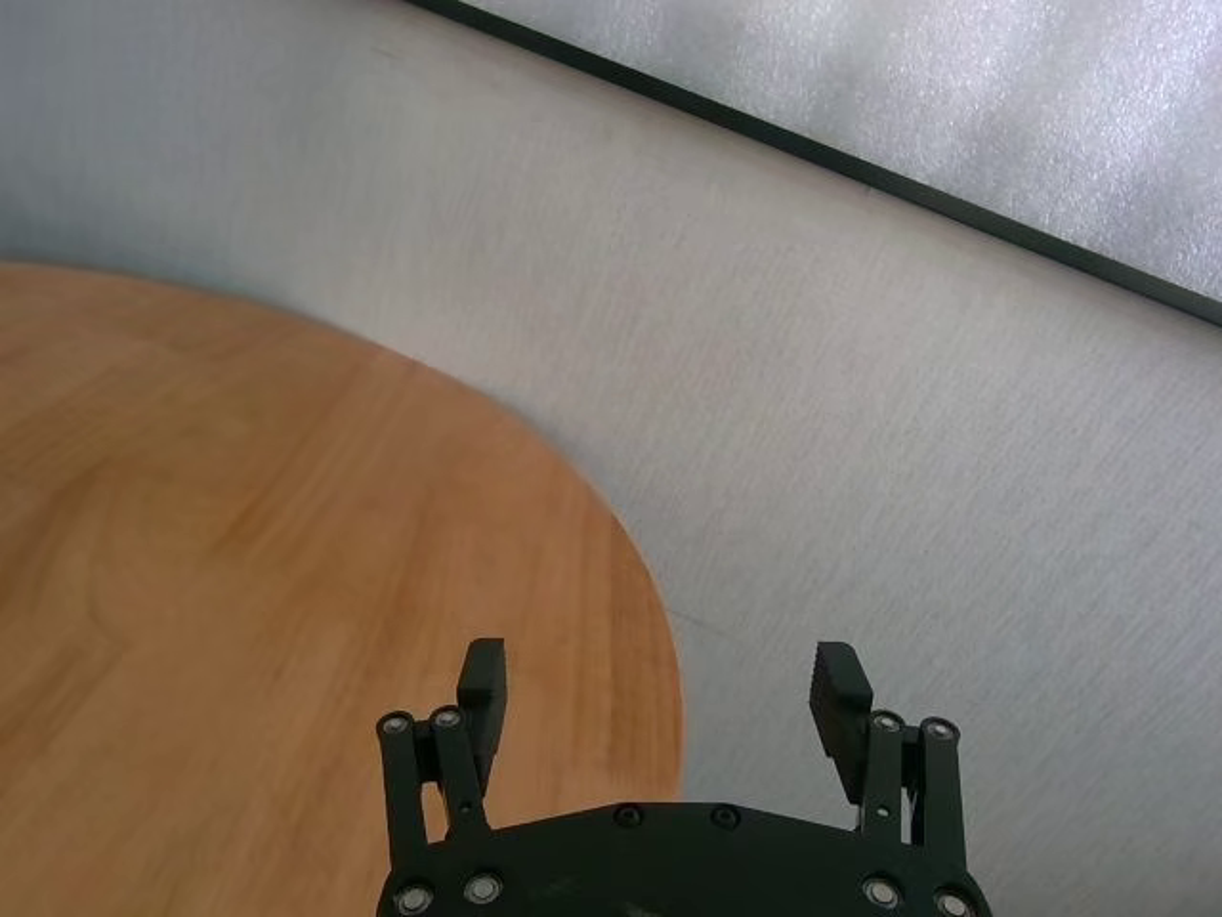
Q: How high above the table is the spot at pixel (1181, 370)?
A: Its height is 8.0 in.
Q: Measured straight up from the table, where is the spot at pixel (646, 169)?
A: It's 7.7 in up.
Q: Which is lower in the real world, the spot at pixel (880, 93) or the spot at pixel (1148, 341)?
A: It's the spot at pixel (1148, 341).
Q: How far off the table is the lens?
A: It's 9.9 in up.
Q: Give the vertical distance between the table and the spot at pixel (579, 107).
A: Its height is 8.5 in.
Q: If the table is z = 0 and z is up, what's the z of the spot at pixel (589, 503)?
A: Its height is 0.0 in.
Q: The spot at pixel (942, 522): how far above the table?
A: Its height is 1.9 in.
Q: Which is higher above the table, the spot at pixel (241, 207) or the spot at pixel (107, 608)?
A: It's the spot at pixel (241, 207).
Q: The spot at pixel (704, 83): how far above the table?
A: It's 10.0 in up.
